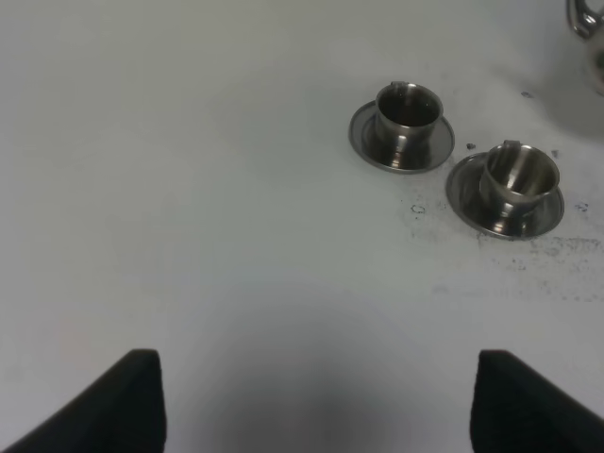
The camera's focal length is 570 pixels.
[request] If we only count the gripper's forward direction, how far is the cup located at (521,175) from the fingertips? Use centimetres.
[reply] 34 cm
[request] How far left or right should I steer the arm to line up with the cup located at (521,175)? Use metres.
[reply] right by 0.17 m
